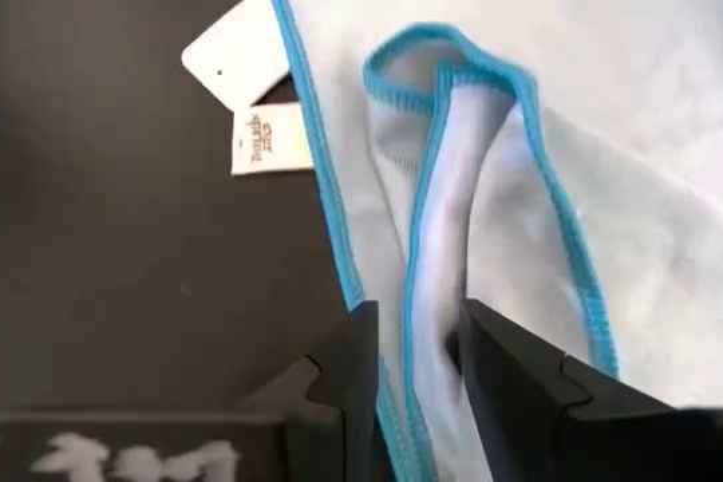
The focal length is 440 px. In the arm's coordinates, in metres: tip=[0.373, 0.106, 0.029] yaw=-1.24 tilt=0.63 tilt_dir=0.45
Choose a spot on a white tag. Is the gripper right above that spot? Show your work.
White tag: at (271, 141)
Going straight down, the gripper lands at: (416, 324)
Gap right in the image ≈ -0.051 m
Gap up in the image ≈ 0.064 m
Image right, in the arm's axes = (cos(yaw), sin(yaw)) = (cos(-1.24), sin(-1.24)) = (0.325, -0.946)
Image up, in the arm's axes = (-sin(yaw), cos(yaw)) = (0.946, 0.325)
Move = gap right × image right + gap up × image up = -0.051 × (0.325, -0.946) + 0.064 × (0.946, 0.325) = (0.044, 0.069) m
Goal = tip + move = (0.373, 0.106) + (0.044, 0.069) = (0.417, 0.175) m
Length of the move = √(0.044² + 0.069²) = 0.082 m
Lined up (within 0.02 m)? 0.082 ≥ 0.02, so no
